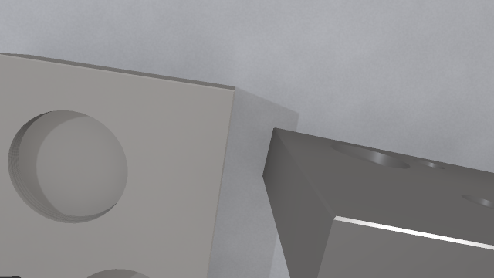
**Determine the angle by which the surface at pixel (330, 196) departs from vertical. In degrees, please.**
approx. 0°

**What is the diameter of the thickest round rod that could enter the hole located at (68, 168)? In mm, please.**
approx. 39 mm

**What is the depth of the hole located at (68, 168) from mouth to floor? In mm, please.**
approx. 6 mm

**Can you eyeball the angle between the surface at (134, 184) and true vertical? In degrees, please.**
approx. 90°

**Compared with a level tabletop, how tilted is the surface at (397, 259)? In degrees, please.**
approx. 0°

